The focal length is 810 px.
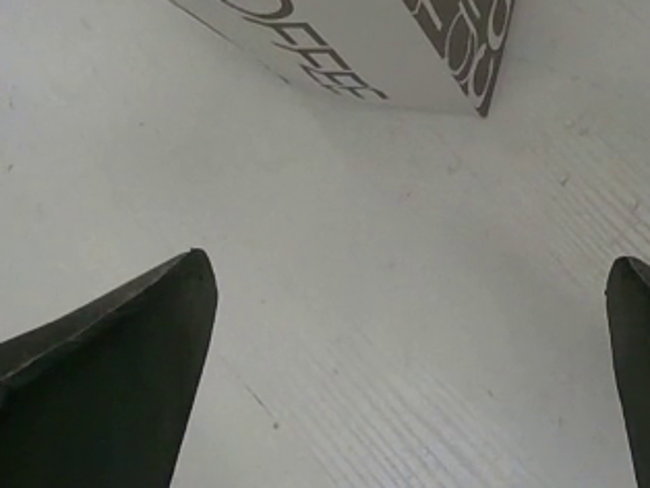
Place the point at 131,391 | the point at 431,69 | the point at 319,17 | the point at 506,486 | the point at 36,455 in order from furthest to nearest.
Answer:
1. the point at 506,486
2. the point at 431,69
3. the point at 319,17
4. the point at 131,391
5. the point at 36,455

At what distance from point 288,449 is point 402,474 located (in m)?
0.05

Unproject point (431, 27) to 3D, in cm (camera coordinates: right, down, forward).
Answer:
(3.3, -6.7, 24.7)

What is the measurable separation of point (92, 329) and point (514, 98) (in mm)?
261

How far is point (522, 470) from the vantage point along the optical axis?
12.55 inches

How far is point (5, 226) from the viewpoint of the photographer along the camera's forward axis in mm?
415

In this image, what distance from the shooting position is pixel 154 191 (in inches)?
15.32

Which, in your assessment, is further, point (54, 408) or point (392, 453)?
point (392, 453)

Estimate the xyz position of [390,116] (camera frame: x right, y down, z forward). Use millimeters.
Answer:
(29, -56, 352)

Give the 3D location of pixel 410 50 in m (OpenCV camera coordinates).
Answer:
(0.028, -0.064, 0.263)

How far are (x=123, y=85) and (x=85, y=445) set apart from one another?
0.32 metres

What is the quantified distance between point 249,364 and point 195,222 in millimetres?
69

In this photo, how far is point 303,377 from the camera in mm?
354

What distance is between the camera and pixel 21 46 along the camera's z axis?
424 millimetres

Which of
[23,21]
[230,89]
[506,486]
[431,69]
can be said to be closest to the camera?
[431,69]

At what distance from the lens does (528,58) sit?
0.33 metres

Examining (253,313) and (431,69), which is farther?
(253,313)

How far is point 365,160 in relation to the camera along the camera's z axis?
1.163ft

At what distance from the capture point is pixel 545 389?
0.32 meters

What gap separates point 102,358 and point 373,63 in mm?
198

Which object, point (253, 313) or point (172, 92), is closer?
point (253, 313)

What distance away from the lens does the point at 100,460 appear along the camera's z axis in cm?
10.8

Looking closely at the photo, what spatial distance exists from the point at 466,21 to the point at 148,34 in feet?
0.60
